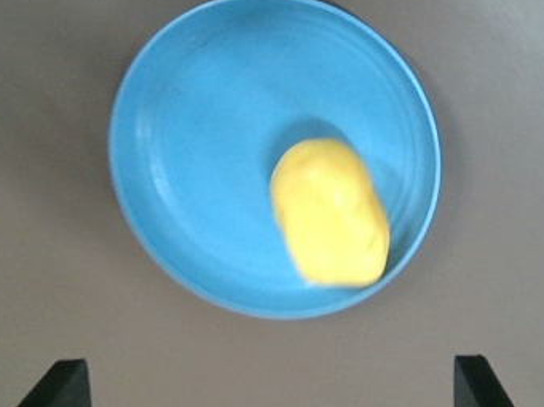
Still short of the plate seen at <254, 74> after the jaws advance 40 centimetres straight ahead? No.
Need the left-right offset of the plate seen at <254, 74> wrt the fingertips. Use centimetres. Left by 2.3 centimetres.
